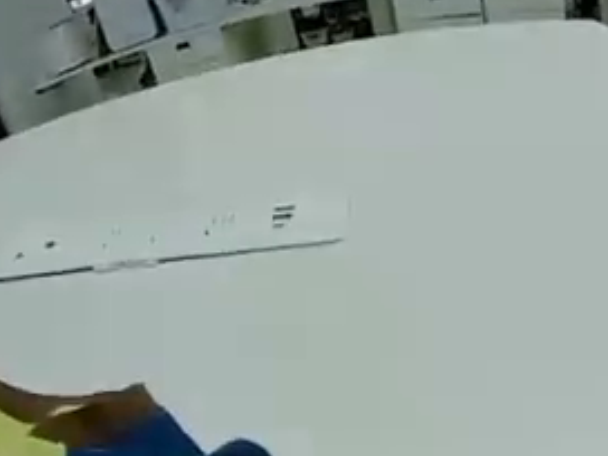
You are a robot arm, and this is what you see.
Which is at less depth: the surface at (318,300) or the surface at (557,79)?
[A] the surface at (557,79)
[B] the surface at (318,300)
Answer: [B] the surface at (318,300)
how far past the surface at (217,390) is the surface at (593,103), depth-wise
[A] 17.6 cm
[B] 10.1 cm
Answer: [A] 17.6 cm
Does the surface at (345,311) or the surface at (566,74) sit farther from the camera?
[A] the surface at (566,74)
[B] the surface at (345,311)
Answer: [A] the surface at (566,74)
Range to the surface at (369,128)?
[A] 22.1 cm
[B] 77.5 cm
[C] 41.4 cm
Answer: [C] 41.4 cm
